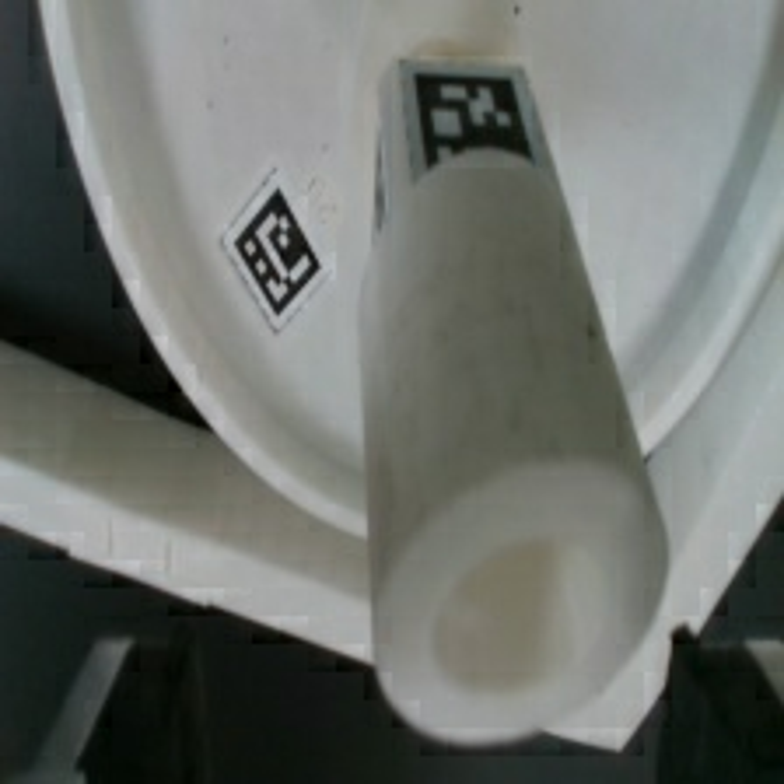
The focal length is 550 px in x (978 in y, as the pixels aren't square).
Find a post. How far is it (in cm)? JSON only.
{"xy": [509, 421], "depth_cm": 6.7}
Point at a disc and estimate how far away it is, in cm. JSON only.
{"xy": [194, 159], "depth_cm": 15.9}
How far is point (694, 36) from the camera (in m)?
0.142
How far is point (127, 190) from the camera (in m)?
0.154
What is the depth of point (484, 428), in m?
0.067
